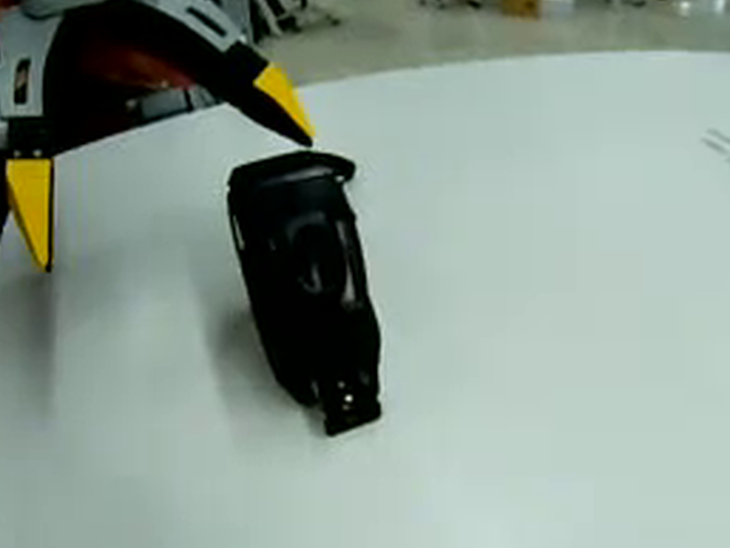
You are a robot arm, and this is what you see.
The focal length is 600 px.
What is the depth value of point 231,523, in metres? approximately 0.193 m
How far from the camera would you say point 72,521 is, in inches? approximately 7.7 in
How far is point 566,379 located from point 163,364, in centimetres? approximately 17.7 cm
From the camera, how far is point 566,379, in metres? approximately 0.235 m
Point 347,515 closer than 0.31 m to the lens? yes
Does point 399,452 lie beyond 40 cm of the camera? no
